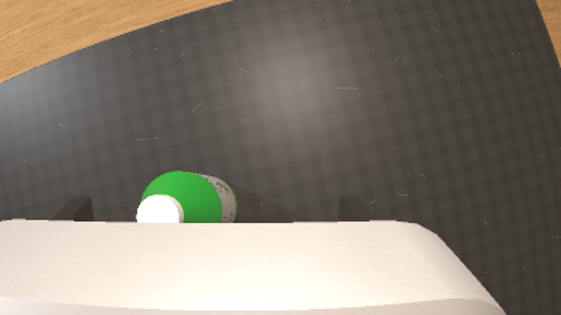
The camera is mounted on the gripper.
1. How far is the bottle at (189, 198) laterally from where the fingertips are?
Left 26 millimeters
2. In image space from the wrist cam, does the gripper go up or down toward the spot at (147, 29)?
Up
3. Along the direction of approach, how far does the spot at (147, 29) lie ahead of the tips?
342 millimeters
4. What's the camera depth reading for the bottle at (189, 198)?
295 millimeters
